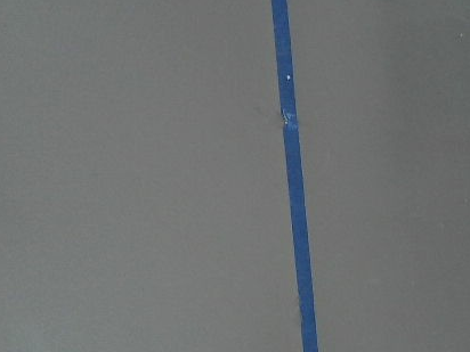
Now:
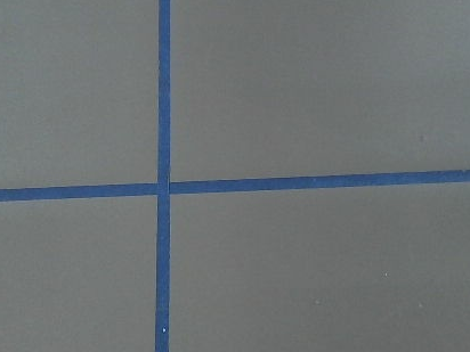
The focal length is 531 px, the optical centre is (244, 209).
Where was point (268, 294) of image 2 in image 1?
[405, 29]
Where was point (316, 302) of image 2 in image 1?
[460, 35]
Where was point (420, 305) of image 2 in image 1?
out of view
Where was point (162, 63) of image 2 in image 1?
out of view
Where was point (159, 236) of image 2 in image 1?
out of view
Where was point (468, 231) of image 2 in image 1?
out of view
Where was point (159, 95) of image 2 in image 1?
out of view
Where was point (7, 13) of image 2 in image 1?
out of view
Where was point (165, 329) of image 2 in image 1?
[290, 76]
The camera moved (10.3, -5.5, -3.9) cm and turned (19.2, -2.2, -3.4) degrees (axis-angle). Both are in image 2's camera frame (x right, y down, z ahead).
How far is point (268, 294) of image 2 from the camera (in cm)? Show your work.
Same point in image 1: (405, 29)
Lens distortion: small
With the camera's turn undone = (405, 29) rotated by (-19.2, 2.2, 3.4) degrees = (424, 222)
Disparity in x = 424 - 268 = 156 px
Pixels from centre = 424 - 244 = 180 px
Depth = (focal length × move right - pixels from centre × move ahead) / disparity = (531 × 10.3 - 180 × (-3.9)) / 156 = (5469.3 - (-702)) / 156 = 6171.3 / 156 = 39.6 cm
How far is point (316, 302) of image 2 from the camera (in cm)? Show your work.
Same point in image 1: (460, 35)
Lens distortion: small
With the camera's turn undone = (460, 35) rotated by (-19.2, 2.2, 3.4) degrees = (478, 231)
Disparity in x = 478 - 316 = 162 px
Pixels from centre = 478 - 244 = 234 px
Depth = (focal length × move right - pixels from centre × move ahead) / disparity = (531 × 10.3 - 234 × (-3.9)) / 162 = (5469.3 - (-912.6)) / 162 = 6381.9 / 162 = 39.4 cm
